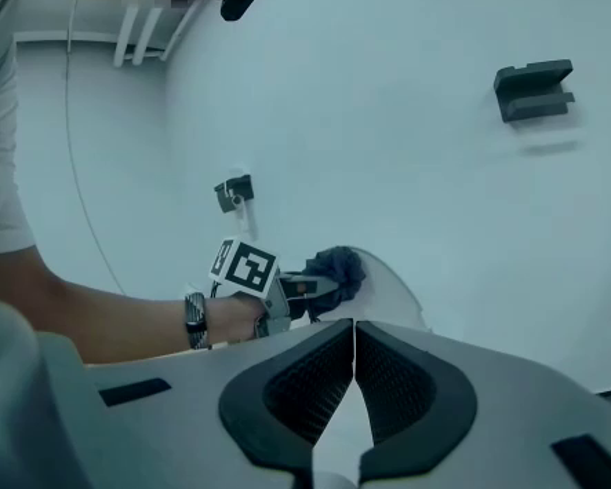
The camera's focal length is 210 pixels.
Q: Compute the depth of the cloth at (337,267) in camera coordinates. (Unit: centimeters)
A: 34.5cm.
Q: Of the two, the lid at (392,294) and the spot at (179,117), which is closest to the camera?
A: The lid at (392,294).
Q: Could you estimate how far the spot at (462,119) is from the camera? (Unit: centimeters)
A: 34.4cm.
Q: How far away does the spot at (326,385) sit from the point where this was shot? (Unit: centimeters)
A: 9.1cm.
Q: Camera-wise, the spot at (377,146) or the spot at (225,291), which is closer?
A: The spot at (225,291).
Q: Camera-to-spot at (381,58) range? (Unit: centimeters)
A: 41.7cm.
Q: I'm wondering how far the lid at (392,294) is from the cloth at (337,267). (Unit: centimeters)
A: 10.0cm.
